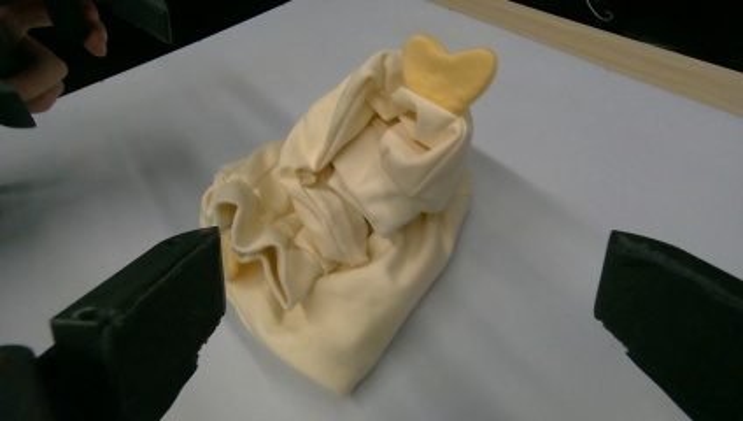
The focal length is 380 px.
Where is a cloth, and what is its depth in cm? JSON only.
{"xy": [351, 228], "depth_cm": 20.7}
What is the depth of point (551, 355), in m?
0.20
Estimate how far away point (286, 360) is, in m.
0.19
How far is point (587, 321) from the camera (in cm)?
20.4
